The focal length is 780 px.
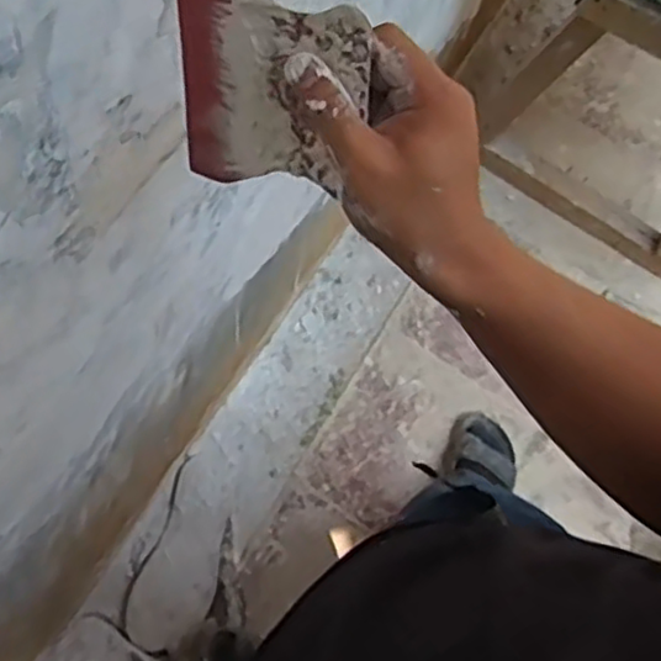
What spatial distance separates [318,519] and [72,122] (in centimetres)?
101.4

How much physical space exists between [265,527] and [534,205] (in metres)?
0.766

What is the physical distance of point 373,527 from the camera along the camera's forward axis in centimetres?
131.7

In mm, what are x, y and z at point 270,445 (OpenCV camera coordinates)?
(-103, 179, 1328)

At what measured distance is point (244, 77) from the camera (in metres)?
0.352

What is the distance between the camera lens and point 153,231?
23.15 inches

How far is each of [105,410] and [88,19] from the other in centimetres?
48.2

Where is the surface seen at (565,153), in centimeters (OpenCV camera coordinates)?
(48.2, -37.2, 161.6)

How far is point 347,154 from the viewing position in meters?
0.318

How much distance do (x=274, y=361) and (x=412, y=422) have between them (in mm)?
253

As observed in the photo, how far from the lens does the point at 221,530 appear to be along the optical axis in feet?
4.164

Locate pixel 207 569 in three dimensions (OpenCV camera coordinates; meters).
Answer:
(-0.191, 0.349, 1.254)

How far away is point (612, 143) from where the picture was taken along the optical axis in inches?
63.92

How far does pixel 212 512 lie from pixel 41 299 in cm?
84.4

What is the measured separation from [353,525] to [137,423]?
0.527 metres

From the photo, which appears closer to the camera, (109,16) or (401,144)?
(401,144)

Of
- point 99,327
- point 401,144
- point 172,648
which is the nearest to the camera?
point 401,144

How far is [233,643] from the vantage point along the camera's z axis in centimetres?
118.1

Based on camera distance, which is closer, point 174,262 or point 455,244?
point 455,244

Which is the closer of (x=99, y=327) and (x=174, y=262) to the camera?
(x=99, y=327)

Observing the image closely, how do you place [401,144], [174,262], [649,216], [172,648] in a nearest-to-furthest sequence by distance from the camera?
[401,144] < [174,262] < [172,648] < [649,216]

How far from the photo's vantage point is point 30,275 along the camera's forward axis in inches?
17.41

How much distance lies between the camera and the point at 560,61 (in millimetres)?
1263
